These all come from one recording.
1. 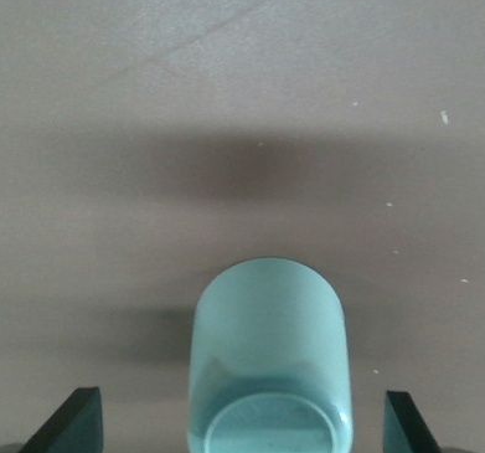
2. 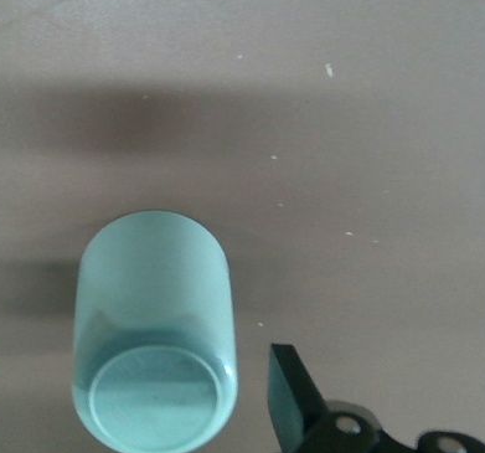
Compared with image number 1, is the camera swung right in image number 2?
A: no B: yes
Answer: B
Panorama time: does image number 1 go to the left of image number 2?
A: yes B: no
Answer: A
